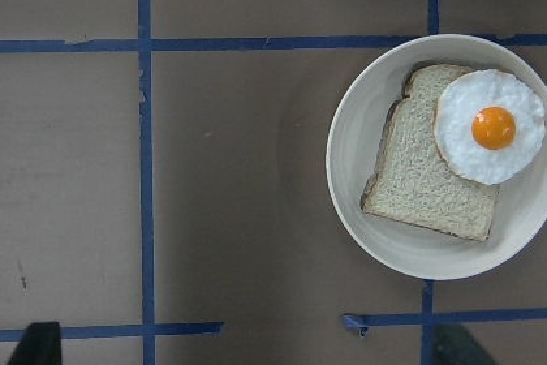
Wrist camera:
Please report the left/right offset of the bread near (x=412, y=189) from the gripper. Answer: 16.1 centimetres to the right.
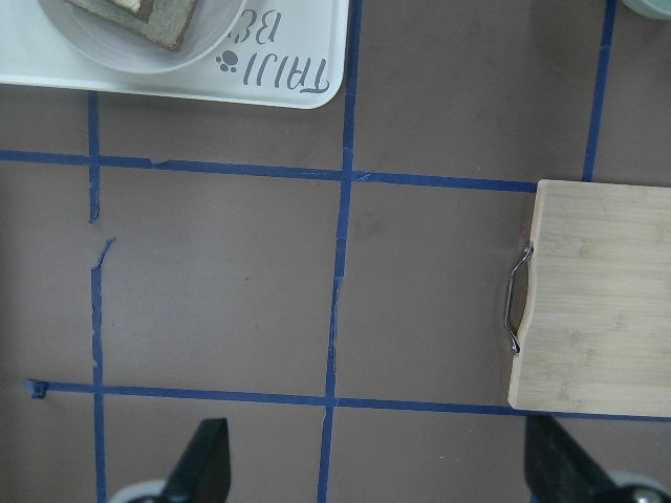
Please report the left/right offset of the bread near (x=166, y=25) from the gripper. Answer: 16.2 centimetres to the left.
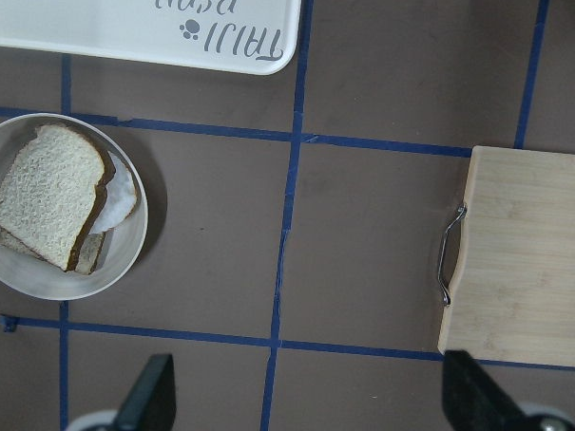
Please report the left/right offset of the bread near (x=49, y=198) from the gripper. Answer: 23.4 centimetres to the left.
